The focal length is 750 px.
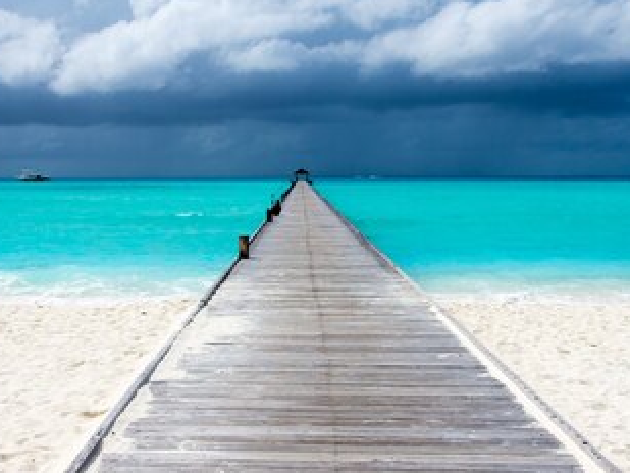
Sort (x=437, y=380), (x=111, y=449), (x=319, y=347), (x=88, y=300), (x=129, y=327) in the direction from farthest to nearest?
1. (x=88, y=300)
2. (x=129, y=327)
3. (x=319, y=347)
4. (x=437, y=380)
5. (x=111, y=449)

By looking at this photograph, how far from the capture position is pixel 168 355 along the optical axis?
780cm

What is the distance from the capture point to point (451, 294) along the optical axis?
18.6 metres

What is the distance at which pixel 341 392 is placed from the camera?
670 centimetres

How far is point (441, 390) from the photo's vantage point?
22.3 feet

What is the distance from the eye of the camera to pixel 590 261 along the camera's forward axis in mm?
26672

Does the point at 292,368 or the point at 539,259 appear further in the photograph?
the point at 539,259

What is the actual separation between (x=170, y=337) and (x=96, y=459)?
3.48 metres

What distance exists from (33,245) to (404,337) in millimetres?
26184

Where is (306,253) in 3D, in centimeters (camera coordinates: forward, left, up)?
(1798, 22, -42)

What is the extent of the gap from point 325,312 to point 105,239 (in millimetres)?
26354

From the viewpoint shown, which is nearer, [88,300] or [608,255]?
[88,300]

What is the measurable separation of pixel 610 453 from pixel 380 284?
21.0 feet

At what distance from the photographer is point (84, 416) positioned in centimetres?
782

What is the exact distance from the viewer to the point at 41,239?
3495cm

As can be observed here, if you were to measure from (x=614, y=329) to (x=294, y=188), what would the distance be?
58058 mm

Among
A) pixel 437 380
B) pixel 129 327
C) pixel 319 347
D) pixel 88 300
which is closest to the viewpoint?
pixel 437 380

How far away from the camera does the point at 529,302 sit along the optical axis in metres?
17.3

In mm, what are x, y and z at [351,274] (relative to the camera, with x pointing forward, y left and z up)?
(14554, -681, -730)

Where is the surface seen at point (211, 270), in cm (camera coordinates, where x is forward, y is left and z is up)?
(2310, 323, -105)

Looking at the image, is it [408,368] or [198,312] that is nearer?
[408,368]

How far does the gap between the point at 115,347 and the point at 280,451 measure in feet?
22.3

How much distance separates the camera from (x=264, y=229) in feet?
80.6
